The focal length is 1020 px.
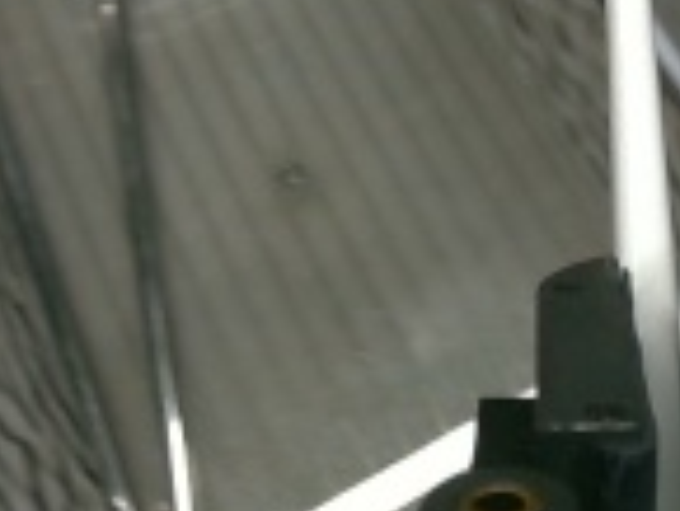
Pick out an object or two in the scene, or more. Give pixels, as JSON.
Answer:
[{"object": "white stick", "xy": [626, 63]}]

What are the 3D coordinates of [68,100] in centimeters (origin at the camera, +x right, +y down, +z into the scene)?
(-7.6, -4.5, 32.1)

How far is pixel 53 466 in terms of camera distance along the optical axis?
238mm

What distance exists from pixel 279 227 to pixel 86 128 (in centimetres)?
6.6

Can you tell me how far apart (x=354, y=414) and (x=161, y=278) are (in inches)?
2.58

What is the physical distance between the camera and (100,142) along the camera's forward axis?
0.312 meters

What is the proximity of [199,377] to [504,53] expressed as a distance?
0.416 ft

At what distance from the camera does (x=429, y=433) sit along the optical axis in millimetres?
257

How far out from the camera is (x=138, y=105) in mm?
316

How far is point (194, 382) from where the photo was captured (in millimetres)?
274

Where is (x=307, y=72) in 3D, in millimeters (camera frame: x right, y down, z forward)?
(-8, -54, 311)

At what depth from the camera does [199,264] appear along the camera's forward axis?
0.949 feet

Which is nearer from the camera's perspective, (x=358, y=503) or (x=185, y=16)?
(x=358, y=503)

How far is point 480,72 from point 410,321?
8.1cm

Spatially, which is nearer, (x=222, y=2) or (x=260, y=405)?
(x=260, y=405)

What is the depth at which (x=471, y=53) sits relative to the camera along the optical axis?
11.98 inches

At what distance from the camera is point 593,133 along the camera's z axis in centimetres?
26.8
